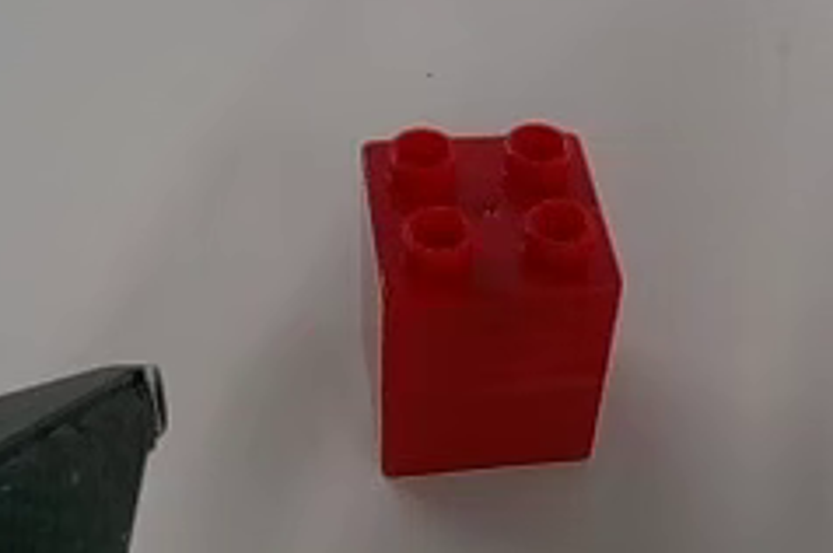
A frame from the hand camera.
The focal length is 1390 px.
From one end to the other, the red cube is roughly 47 millimetres.
Side to side, the width of the red cube is about 31 millimetres.
Seen from the camera, the red cube lies at a depth of 174 millimetres.
